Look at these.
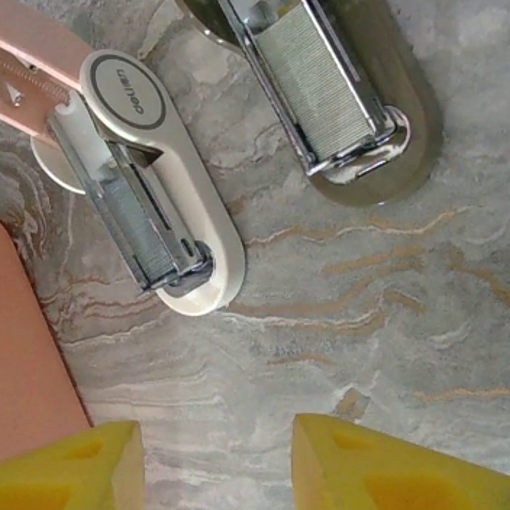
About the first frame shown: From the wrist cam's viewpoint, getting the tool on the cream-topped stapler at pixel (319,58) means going up.
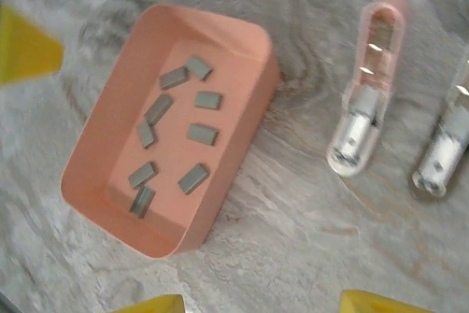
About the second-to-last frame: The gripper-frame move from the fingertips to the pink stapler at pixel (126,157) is 1 inch to the left, 1 inch up and 2 inches forward.
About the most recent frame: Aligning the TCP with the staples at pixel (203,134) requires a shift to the left.
